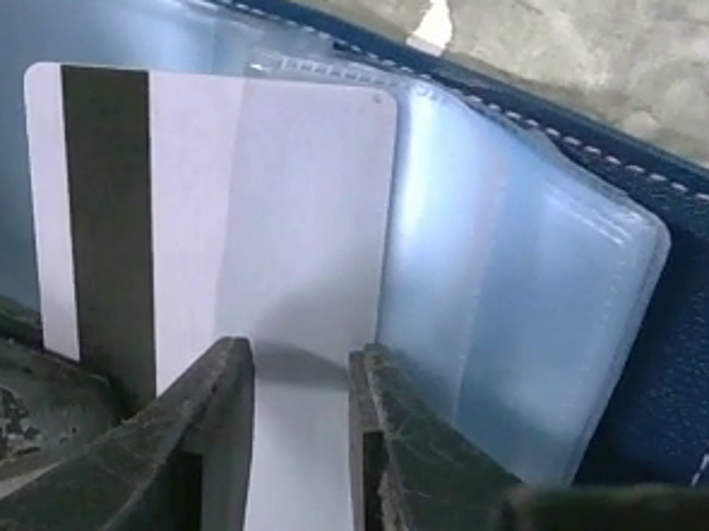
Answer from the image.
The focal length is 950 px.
Between the spot at pixel (279, 222) and the spot at pixel (450, 486), the more distant from the lens is the spot at pixel (279, 222).
The distance between the lens and the spot at pixel (445, 282) is 135 millimetres.
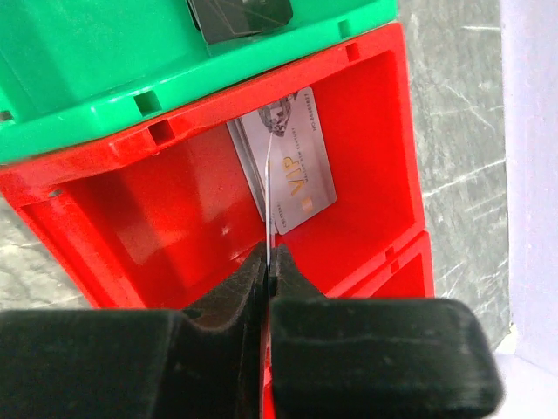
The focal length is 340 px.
Between the spot at pixel (150, 206) and the spot at pixel (440, 155), the more distant from the lens is the spot at pixel (440, 155).
The distance between the lens and the spot at pixel (393, 72) is 165 millimetres.
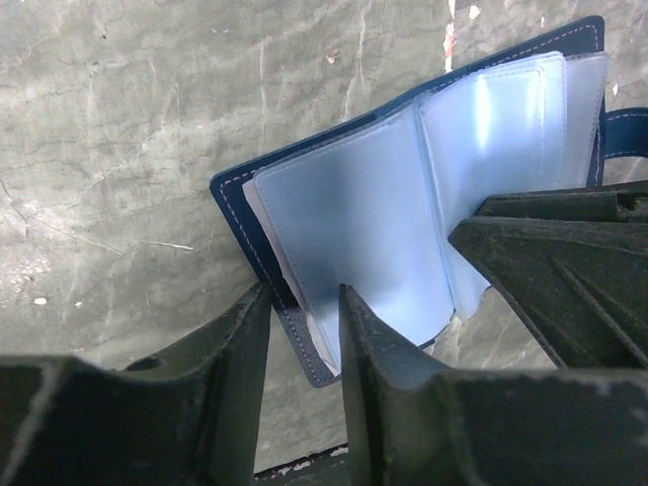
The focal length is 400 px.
Between the spot at pixel (297, 82) and the spot at pixel (423, 280), the more distant from the lens is the spot at pixel (423, 280).
The distance between the lens and the spot at pixel (535, 305) is 133 millimetres.
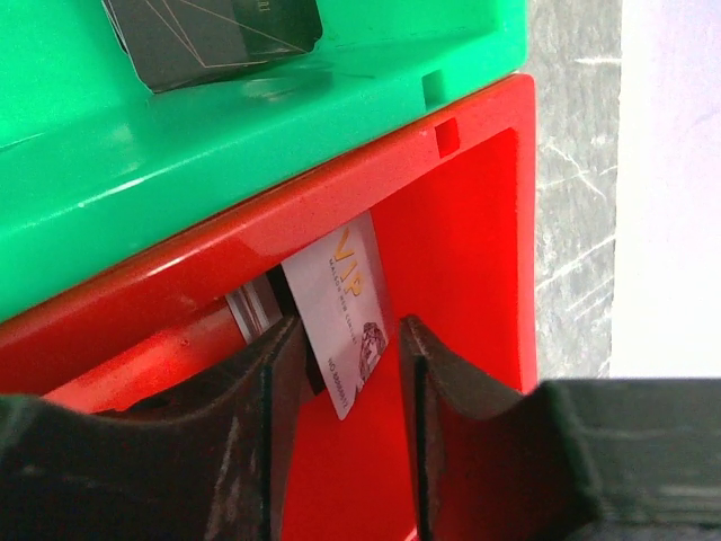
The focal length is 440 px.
Between the spot at pixel (581, 220) and the spot at pixel (404, 473), the more distant from the lens is the spot at pixel (581, 220).
The distance between the lens and the spot at pixel (103, 386) is 135 millimetres.
